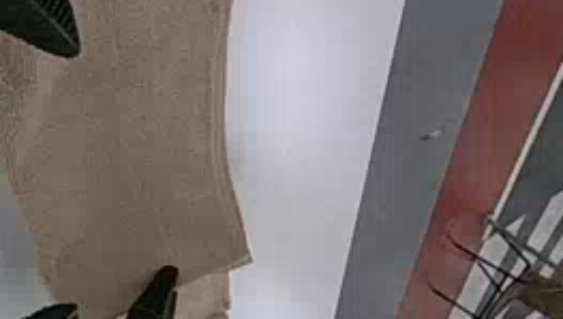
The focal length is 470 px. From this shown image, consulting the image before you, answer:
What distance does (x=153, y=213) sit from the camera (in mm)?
388

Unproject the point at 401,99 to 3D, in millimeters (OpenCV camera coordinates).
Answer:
(504, -251, 1988)

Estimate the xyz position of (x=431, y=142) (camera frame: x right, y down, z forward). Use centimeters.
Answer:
(74.3, -8.3, 233.8)

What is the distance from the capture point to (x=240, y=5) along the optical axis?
36.4cm

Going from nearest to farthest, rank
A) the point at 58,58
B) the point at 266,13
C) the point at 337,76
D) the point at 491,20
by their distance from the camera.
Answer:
the point at 58,58
the point at 266,13
the point at 337,76
the point at 491,20

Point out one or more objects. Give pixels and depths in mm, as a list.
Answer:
- towel (133, 140): 349 mm

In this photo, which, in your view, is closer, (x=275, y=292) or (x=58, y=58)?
(x=58, y=58)

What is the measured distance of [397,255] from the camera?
2.846 m

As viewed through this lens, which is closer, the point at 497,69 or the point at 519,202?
the point at 497,69

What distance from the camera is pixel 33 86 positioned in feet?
0.961

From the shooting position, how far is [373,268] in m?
2.748

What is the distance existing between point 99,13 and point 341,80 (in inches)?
9.92

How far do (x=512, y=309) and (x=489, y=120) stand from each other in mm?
4195

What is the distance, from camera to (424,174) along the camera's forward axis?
2.485 m

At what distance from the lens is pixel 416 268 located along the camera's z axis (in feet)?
10.384

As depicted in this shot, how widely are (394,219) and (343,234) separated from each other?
201.6 cm

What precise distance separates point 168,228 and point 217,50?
0.159 meters

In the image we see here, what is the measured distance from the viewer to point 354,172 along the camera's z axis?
22.68 inches
